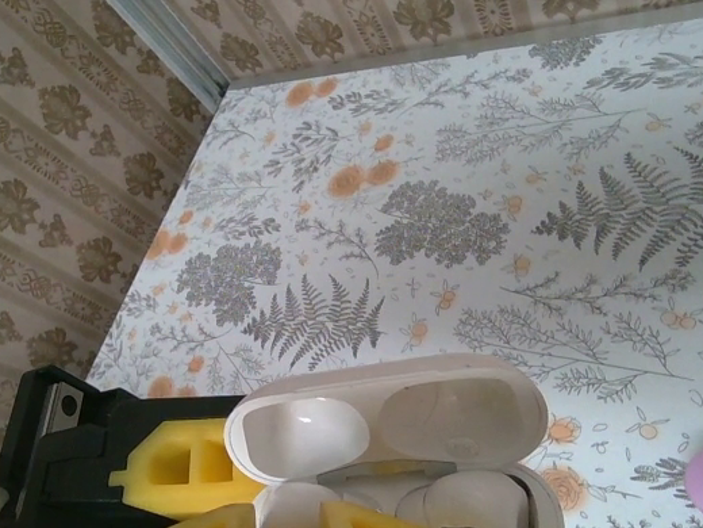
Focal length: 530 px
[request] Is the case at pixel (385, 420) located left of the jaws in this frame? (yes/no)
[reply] No
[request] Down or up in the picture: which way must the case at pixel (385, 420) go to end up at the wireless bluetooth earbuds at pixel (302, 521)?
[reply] down
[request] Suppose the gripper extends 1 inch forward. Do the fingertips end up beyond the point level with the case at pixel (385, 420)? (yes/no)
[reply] Yes
